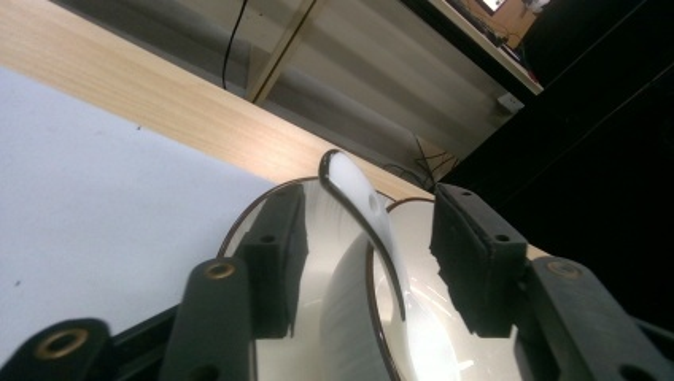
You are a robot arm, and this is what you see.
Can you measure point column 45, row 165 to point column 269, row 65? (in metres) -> 1.298 m
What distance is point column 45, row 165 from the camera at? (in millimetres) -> 137 mm
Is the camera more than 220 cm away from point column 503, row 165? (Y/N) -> N
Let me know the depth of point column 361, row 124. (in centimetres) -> 182.5 cm
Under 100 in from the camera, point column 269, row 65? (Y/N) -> Y
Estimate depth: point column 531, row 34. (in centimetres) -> 162.9 cm
